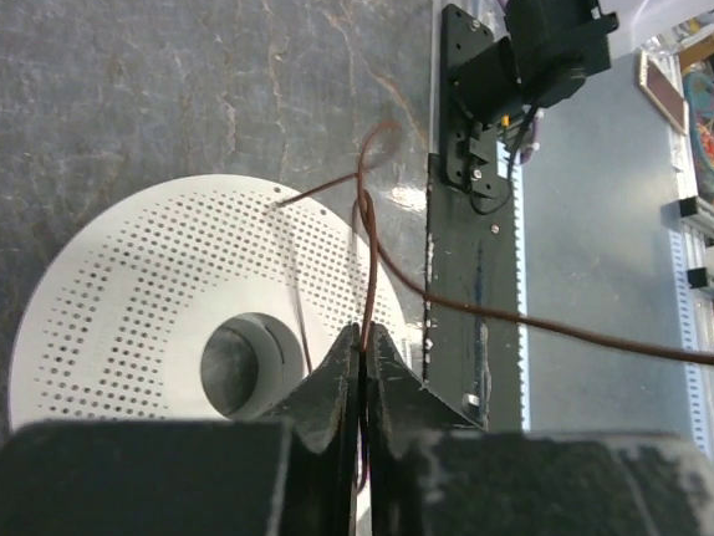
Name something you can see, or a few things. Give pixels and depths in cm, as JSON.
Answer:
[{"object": "spool", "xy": [151, 297], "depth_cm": 22.1}]

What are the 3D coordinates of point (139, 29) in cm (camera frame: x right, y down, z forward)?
(-13.8, -15.2, 31.3)

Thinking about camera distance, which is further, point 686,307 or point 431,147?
point 686,307

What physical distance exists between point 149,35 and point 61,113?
0.265ft

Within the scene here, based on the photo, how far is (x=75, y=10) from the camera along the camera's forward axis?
0.29m

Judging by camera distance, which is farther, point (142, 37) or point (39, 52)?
point (142, 37)

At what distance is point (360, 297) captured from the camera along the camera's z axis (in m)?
0.28

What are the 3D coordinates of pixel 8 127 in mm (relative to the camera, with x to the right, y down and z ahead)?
(-185, -74, 261)

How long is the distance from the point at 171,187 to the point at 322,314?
101 mm

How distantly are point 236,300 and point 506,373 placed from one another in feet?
0.94

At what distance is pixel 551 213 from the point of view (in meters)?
0.53

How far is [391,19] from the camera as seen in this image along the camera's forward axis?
0.45 metres

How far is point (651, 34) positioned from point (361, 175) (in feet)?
0.78

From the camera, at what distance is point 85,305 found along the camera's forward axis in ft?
0.68

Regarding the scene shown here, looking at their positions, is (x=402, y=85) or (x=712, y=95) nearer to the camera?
(x=402, y=85)

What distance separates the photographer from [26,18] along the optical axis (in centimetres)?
27.7

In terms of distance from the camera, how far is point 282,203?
269 mm

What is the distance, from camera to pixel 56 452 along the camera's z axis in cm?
3.4
